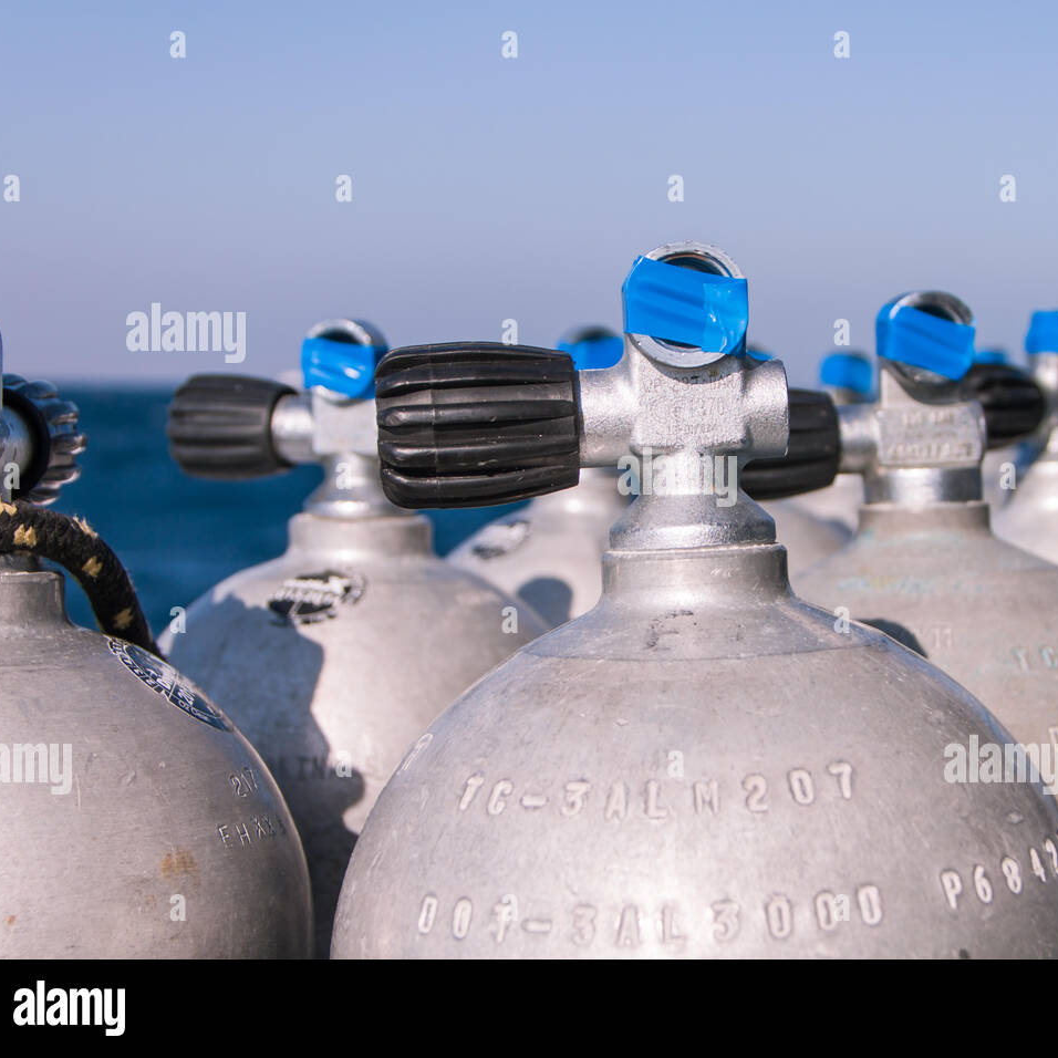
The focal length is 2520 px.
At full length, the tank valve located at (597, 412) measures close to 4.0 inches.
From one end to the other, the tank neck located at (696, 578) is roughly 1.8 inches.
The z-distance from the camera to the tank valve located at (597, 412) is 24.6 inches.
